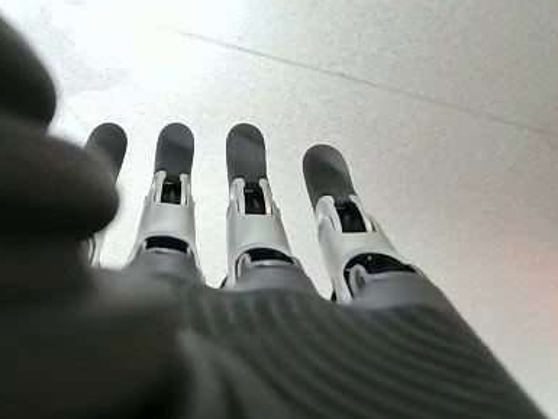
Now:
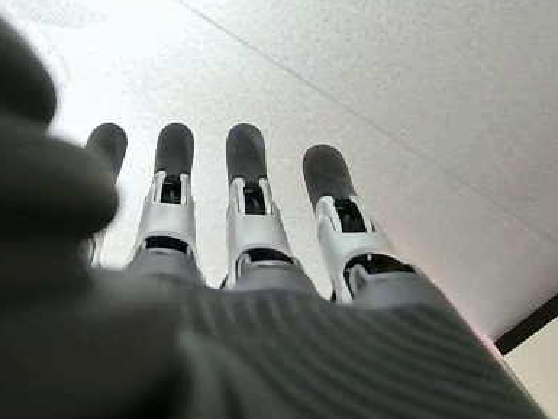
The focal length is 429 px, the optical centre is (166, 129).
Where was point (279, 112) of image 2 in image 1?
[342, 119]
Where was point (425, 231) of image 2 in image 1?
[539, 200]
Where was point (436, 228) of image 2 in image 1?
[551, 193]
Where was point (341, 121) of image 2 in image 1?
[410, 109]
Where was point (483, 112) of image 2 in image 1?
out of view
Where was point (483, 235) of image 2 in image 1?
out of view
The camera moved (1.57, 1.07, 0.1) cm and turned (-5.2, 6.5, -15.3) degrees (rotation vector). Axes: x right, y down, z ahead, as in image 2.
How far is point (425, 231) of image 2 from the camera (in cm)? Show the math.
In image 1: (539, 200)
Lens distortion: small
Without the rotation = (539, 200) rotated by (5.2, -6.5, 15.3) degrees = (432, 237)
Parallax in x = 432 - 425 = 7 px, too small to triangulate
Estimated depth ≈ 76.6 cm
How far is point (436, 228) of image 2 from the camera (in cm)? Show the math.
In image 1: (551, 193)
Lens distortion: small
Without the rotation = (551, 193) rotated by (5.2, -6.5, 15.3) degrees = (444, 233)
Parallax in x = 444 - 436 = 8 px, too small to triangulate
Estimated depth ≈ 76.5 cm
